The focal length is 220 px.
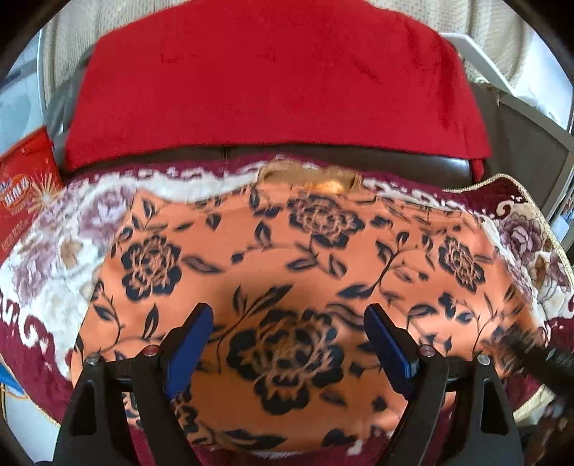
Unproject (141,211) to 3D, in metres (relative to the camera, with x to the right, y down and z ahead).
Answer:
(-0.165, -0.037, 0.211)

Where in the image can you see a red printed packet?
(25, 190)

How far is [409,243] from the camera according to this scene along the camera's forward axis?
195mm

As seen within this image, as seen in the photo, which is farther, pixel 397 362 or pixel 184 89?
pixel 184 89

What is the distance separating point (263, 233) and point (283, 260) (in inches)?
1.35

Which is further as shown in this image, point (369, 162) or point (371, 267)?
point (369, 162)

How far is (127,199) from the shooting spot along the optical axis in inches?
10.75

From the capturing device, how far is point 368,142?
394 mm

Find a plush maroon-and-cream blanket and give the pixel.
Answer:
(47, 258)

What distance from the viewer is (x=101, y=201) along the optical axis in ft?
0.830

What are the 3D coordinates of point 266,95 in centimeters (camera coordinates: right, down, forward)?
(-3.9, -30.2, 37.2)

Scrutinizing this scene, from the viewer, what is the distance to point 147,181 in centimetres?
31.2

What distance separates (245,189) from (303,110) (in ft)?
0.852

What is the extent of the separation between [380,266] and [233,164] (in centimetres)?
30.2

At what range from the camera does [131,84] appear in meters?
0.348

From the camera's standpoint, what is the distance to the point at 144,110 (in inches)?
14.44

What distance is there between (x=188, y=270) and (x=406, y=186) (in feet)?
1.249

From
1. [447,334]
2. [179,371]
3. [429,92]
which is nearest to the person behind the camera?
[179,371]

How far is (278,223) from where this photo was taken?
0.199 metres

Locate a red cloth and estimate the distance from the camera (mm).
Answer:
(273,79), 362 mm
